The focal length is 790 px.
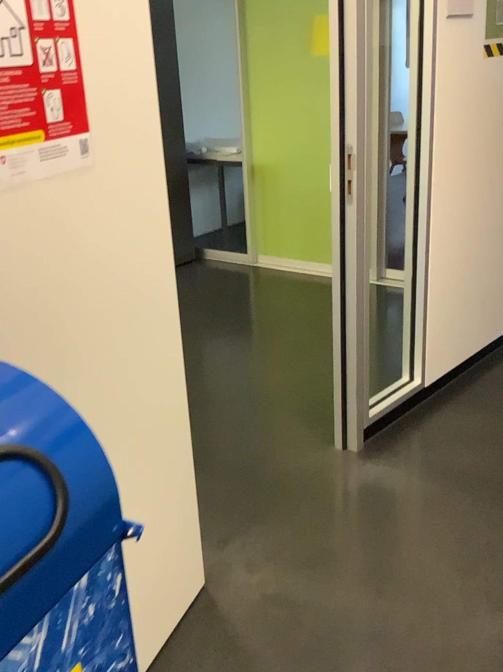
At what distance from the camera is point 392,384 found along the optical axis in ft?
10.8

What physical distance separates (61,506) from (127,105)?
1029 mm

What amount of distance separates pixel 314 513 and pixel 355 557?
0.89 feet

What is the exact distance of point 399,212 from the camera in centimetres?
313

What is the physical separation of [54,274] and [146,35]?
22.5 inches

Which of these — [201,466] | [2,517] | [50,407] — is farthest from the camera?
[201,466]

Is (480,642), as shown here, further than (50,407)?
Yes

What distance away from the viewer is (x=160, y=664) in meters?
1.95

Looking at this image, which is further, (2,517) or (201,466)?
(201,466)

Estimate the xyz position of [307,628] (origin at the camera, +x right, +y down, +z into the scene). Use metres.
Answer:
(0.15, 0.77, 2.06)

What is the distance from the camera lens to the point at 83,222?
156 cm

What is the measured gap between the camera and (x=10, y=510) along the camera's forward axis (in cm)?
85

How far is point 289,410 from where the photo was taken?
335 centimetres

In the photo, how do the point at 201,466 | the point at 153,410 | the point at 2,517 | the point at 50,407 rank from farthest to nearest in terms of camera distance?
the point at 201,466, the point at 153,410, the point at 50,407, the point at 2,517

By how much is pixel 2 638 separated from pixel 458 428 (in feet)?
8.28

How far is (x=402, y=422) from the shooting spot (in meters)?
3.19

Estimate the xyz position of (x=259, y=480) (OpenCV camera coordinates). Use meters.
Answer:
(0.03, 0.52, 2.81)

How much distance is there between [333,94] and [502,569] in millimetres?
1539

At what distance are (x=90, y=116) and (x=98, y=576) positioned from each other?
94 centimetres

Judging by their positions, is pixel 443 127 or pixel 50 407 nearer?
pixel 50 407

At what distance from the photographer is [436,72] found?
2948 mm

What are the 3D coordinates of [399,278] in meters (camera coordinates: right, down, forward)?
(0.59, -0.23, 3.17)

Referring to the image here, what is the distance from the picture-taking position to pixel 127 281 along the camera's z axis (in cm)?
174
